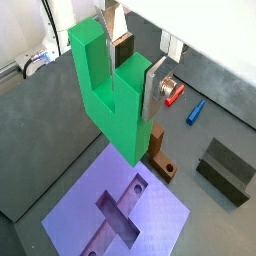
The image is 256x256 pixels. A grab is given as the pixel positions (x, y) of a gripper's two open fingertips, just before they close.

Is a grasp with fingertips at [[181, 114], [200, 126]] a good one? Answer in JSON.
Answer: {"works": true}

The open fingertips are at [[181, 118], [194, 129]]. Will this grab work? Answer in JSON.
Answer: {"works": false, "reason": "slips"}

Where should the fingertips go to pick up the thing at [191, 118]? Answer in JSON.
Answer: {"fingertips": [[190, 108], [201, 117]]}

